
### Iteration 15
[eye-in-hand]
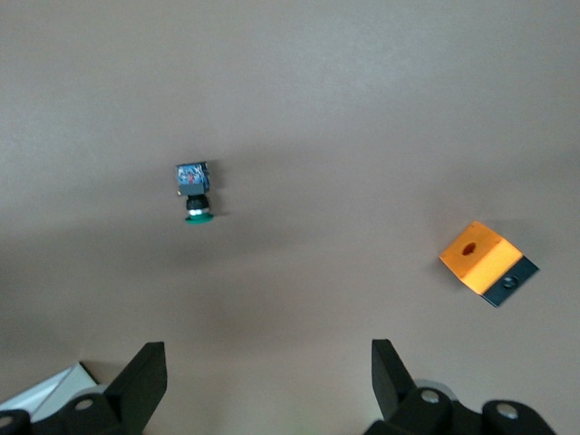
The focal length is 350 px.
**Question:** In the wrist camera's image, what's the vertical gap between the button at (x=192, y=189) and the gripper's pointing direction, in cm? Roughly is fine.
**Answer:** Up: 6 cm

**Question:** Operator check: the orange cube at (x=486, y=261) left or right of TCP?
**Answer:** Right


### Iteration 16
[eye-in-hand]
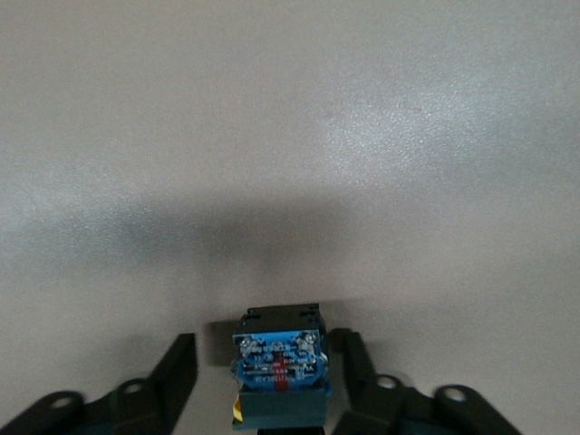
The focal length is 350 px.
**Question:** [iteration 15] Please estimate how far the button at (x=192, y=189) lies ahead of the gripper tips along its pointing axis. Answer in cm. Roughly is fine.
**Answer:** Approximately 29 cm


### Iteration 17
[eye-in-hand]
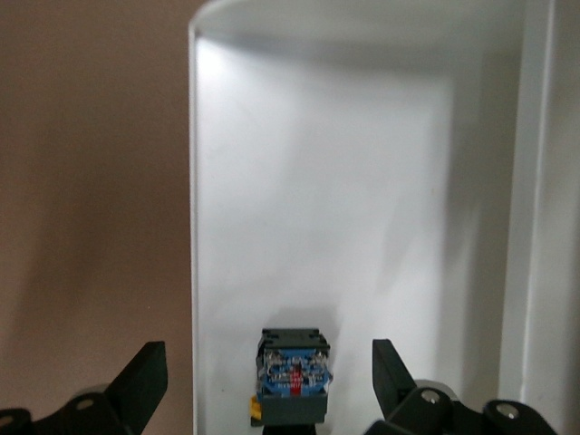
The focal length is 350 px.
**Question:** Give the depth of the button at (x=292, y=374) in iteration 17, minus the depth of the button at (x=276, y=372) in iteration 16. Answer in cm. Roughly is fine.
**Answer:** 5 cm

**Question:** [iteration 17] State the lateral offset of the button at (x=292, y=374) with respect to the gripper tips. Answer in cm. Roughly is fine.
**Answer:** Right: 1 cm

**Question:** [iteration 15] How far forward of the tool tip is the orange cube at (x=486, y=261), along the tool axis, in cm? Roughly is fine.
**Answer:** Approximately 26 cm

